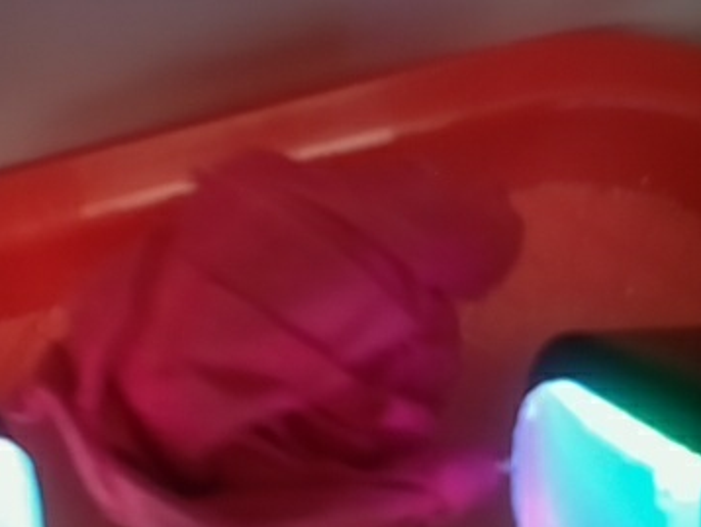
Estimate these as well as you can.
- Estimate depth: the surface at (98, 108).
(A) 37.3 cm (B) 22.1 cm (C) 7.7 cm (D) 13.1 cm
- C
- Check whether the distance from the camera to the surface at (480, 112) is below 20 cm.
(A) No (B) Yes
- B
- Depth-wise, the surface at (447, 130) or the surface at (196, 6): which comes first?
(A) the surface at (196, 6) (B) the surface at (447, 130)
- A
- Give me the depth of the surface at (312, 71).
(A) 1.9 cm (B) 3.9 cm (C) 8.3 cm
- C
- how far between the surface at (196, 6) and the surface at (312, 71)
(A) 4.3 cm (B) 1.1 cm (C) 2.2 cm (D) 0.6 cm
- C
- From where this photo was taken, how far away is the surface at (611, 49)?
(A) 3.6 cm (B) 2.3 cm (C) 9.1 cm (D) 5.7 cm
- C
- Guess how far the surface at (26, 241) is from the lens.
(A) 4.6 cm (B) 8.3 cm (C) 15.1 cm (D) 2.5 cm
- B
